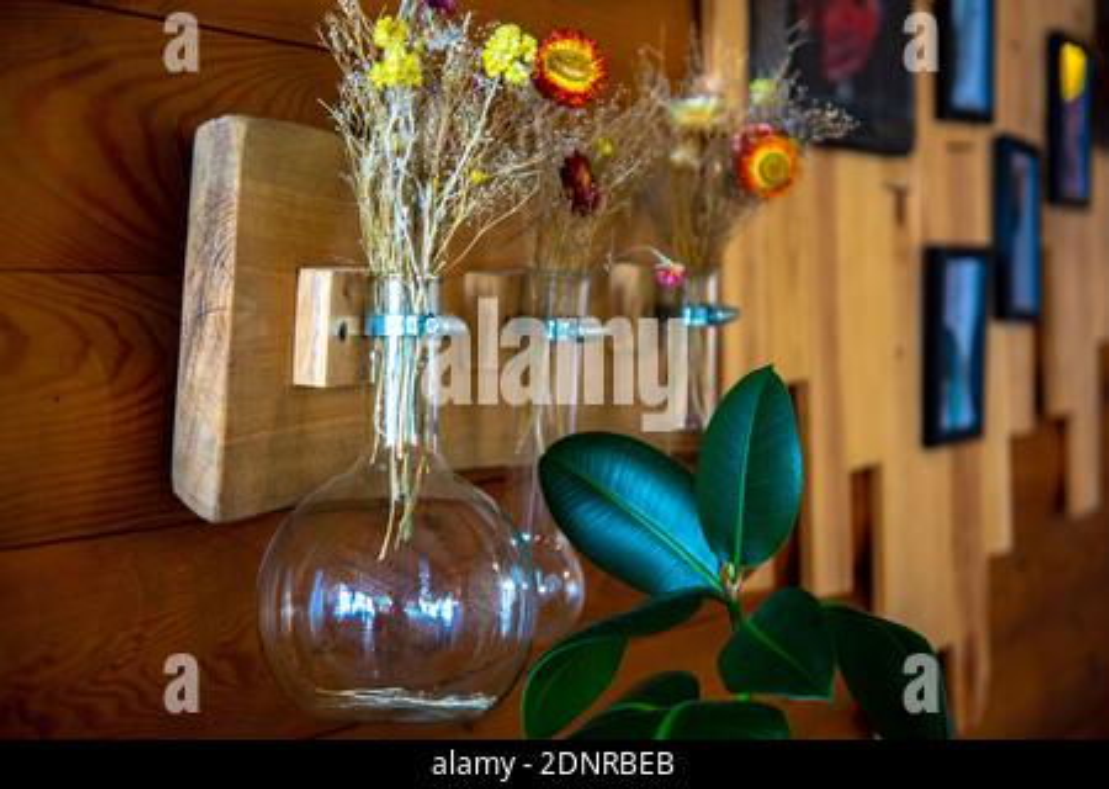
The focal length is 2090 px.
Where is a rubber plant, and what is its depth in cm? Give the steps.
Position in the image: (701, 570)
Endpoints: (553, 447), (942, 738)
Span in the image = √((942 − 553)² + (738 − 447)²) = 486 px
True span ≈ 24.3 cm
Distance = focal length × true span / span in the image = 2090 × 24.3 / 486 = 104.5 cm
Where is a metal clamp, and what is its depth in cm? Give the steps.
Position in the image: (412, 326)
Endpoints: (365, 326), (467, 329)
Span in the image = √((467 − 365)² + (329 − 326)²) = 102 px
True span ≈ 5.2 cm
Distance = focal length × true span / span in the image = 2090 × 5.2 / 102 = 106.5 cm
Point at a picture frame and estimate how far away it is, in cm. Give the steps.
Position in the image: (954, 343)
Endpoints: (952, 442), (957, 247)
Span in the image = √((957 − 952)² + (442 − 247)²) = 195 px
True span ≈ 17.2 cm
Distance = focal length × true span / span in the image = 2090 × 17.2 / 195 = 184.3 cm
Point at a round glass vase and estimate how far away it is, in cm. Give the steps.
Position in the image: (398, 560)
Endpoints: (393, 718), (407, 284)
Span in the image = √((407 − 393)² + (718 − 284)²) = 434 px
True span ≈ 22.1 cm
Distance = focal length × true span / span in the image = 2090 × 22.1 / 434 = 106.4 cm
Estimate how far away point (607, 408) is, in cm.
131.5
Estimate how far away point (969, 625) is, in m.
1.924
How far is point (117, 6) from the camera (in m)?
1.069
